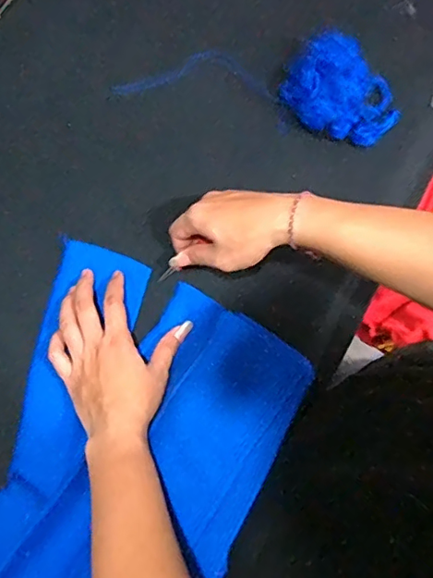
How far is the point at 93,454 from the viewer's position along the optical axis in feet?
1.509

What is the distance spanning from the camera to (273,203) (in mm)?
481

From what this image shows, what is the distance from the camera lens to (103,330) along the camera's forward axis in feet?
1.724

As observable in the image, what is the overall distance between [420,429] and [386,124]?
0.330 meters

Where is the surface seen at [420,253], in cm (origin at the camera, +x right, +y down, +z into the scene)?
(15.5, -2.7, 41.8)

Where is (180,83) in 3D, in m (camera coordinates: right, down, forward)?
(-0.045, -0.253, 0.645)

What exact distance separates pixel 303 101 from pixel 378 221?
0.746 ft

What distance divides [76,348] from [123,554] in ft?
0.673

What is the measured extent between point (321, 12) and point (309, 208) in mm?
339

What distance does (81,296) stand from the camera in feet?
1.756

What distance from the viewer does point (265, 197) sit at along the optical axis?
0.489m

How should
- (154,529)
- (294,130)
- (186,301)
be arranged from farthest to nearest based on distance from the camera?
(294,130) > (186,301) > (154,529)

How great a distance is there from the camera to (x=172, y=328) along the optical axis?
1.849 feet

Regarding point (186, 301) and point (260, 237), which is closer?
point (260, 237)

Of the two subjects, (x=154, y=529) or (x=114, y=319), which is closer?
(x=154, y=529)

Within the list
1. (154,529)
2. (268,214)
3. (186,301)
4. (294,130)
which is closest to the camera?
(154,529)

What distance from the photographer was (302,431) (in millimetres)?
529

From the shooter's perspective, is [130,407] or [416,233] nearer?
[416,233]

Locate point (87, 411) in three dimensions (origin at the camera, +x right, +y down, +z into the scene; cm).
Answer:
(-12.4, 11.6, 50.2)

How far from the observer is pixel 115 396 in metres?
0.491

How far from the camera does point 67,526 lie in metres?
0.565

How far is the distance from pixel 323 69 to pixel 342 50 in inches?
1.01

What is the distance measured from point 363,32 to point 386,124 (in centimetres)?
13.6
